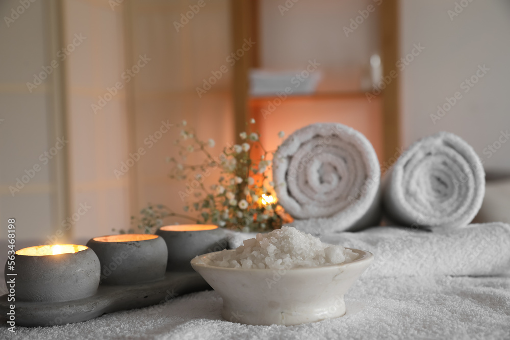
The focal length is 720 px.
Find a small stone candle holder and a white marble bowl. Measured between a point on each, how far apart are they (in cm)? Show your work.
Small stone candle holder: pixel (54, 272), depth ≈ 50.8 cm
White marble bowl: pixel (283, 290), depth ≈ 48.9 cm
Gap in the image plane ≈ 16.0 cm
Depth gap = 50.8 - 48.9 = 1.9 cm
Straight-line distance = √(gap in the image plane² + depth gap²) = √(16.0² + 1.9²) = 16.1 cm
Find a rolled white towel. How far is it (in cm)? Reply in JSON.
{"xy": [328, 179], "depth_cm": 72.4}
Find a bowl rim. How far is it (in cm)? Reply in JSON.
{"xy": [357, 261], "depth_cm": 50.2}
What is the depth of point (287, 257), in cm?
49.8
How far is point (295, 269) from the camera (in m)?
0.48
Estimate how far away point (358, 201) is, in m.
0.69
